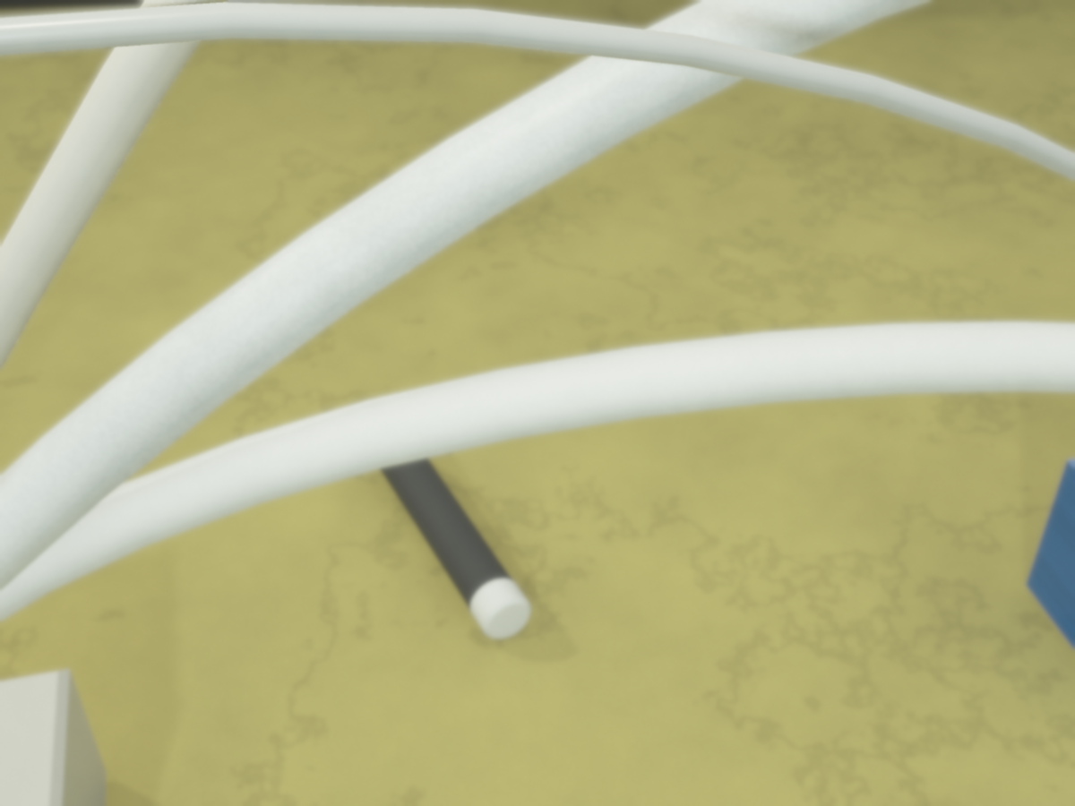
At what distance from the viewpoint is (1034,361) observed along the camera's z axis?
20.4 centimetres

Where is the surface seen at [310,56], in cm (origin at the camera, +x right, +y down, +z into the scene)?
(-11.5, -17.6, 64.7)

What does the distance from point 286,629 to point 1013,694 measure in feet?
0.628

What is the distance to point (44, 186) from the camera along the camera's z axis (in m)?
0.129

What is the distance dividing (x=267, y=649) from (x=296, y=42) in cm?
41.3

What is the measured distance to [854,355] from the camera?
20.2cm

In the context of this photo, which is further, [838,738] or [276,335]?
[838,738]

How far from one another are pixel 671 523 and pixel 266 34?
28.0 cm

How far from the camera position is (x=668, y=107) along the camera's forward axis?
198 mm

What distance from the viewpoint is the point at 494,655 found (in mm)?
338

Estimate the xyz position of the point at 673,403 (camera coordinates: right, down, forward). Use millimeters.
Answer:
(22, 0, 204)

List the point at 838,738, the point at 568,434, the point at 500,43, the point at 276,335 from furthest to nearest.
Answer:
the point at 568,434 → the point at 838,738 → the point at 276,335 → the point at 500,43

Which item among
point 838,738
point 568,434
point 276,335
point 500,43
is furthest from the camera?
point 568,434

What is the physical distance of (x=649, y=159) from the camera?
1.829ft

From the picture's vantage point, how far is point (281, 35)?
114mm

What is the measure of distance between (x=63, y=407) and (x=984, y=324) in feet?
1.033

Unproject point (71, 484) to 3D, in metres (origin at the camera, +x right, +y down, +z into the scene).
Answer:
(-0.074, 0.013, 0.202)

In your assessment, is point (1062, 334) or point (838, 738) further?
point (838, 738)

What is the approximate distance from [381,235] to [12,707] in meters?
0.150

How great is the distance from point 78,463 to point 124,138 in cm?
8.9

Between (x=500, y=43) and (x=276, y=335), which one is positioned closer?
(x=500, y=43)

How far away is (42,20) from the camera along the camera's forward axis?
0.355 ft

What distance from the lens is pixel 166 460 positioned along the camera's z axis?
40.1 centimetres
